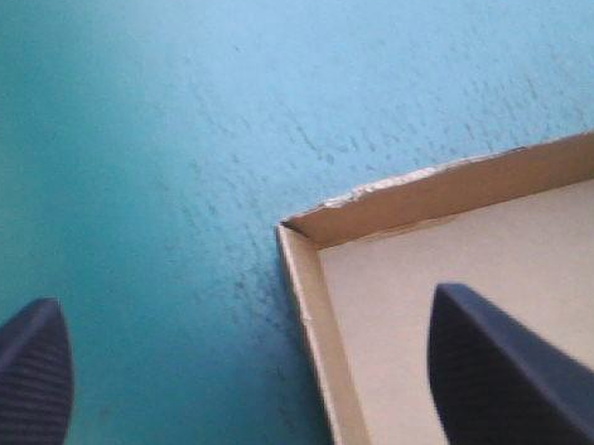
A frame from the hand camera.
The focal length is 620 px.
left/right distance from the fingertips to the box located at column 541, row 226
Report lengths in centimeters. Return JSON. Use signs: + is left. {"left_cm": -17.7}
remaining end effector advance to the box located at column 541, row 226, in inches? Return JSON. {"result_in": 9.1}
